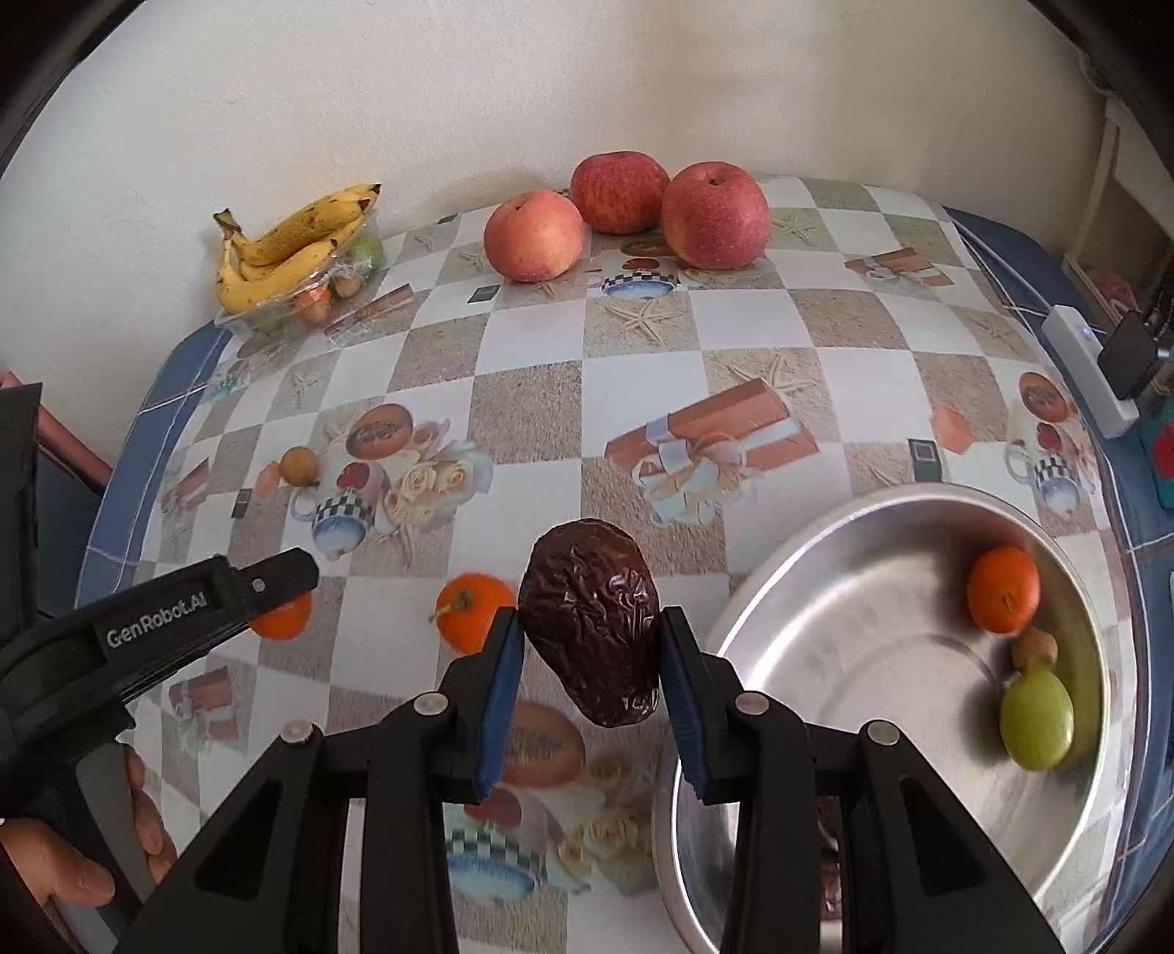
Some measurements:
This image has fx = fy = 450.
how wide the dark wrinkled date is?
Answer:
3.3 cm wide.
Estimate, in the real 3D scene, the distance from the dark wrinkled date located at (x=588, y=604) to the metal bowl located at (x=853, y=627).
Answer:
Roughly 13.9 cm in a straight line.
